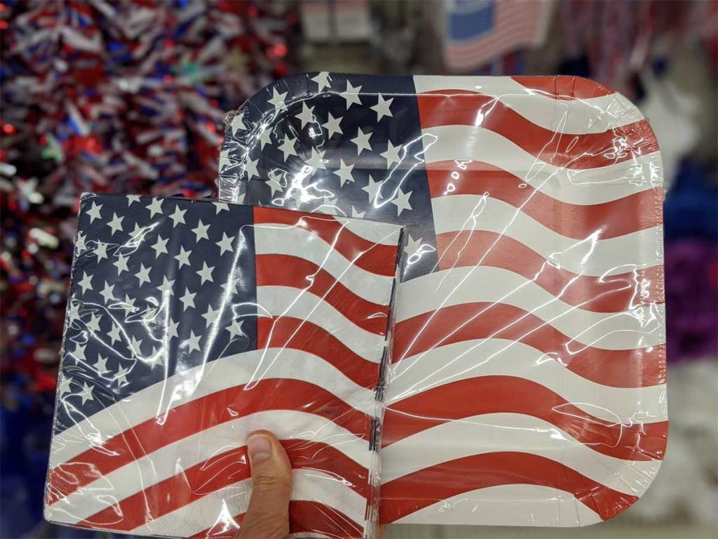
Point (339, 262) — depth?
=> Maybe 32.8 cm.
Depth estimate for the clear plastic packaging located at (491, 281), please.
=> Around 35.6 cm.
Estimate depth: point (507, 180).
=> Roughly 35.9 cm from the viewpoint.
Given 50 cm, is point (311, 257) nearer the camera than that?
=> Yes.
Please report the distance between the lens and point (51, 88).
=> 45.0 cm, roughly.
